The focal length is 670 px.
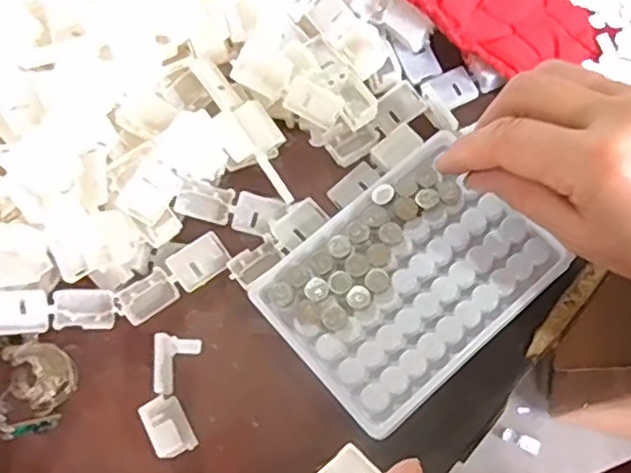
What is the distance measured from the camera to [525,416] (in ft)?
3.24

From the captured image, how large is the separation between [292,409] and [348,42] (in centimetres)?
18.9

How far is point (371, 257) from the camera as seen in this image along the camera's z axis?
32.0 centimetres

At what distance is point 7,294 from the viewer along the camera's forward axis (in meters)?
0.33

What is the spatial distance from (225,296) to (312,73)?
11.9 cm

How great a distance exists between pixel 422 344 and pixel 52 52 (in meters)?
0.21

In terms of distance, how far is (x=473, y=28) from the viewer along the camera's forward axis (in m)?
0.35

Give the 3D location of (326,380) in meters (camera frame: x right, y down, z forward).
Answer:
(0.006, 0.066, 0.306)

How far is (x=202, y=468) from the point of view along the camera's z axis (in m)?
0.32

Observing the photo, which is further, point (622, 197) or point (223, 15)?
point (223, 15)

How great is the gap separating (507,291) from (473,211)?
0.144 ft

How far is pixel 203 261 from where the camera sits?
34.5cm

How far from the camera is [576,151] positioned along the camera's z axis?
0.23m

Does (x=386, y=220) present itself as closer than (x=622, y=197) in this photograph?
No

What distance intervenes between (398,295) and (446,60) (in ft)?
0.45

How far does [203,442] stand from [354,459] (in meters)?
0.11

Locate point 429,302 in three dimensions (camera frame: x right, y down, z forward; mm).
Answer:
(55, 31, 313)

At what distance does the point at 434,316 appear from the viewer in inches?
12.26

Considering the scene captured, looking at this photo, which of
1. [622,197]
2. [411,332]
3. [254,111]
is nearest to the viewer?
[622,197]

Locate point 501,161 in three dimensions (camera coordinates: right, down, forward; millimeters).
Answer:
(74, -30, 261)

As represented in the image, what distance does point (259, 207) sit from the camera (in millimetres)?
348

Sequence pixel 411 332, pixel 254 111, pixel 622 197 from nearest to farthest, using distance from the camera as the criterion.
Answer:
1. pixel 622 197
2. pixel 411 332
3. pixel 254 111
